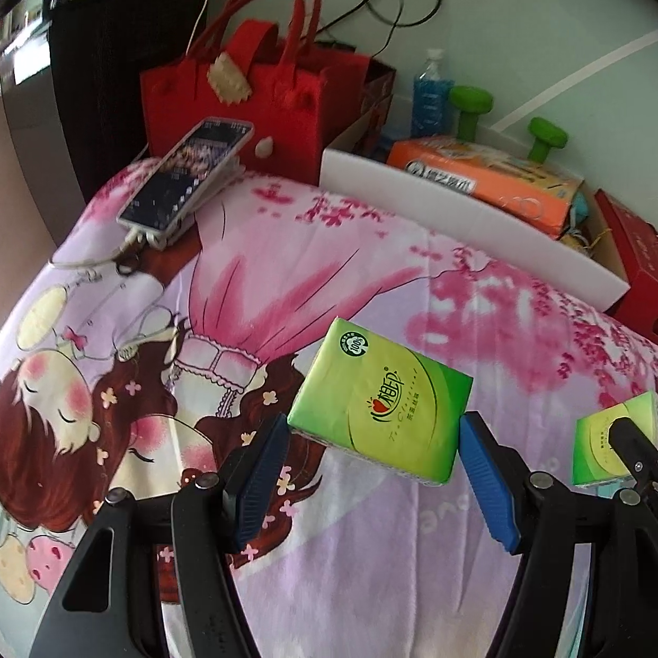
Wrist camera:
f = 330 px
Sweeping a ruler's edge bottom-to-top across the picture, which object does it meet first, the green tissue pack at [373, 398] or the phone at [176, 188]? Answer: the green tissue pack
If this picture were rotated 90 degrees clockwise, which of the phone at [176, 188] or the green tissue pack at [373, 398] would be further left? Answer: the green tissue pack
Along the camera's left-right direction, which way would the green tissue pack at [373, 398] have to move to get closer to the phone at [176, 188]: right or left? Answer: left
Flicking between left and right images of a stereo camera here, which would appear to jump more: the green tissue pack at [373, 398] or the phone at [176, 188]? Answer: the green tissue pack
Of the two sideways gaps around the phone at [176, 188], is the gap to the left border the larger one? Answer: no
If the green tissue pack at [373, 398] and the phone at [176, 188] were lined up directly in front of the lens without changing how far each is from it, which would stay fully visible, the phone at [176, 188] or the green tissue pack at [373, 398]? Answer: the green tissue pack
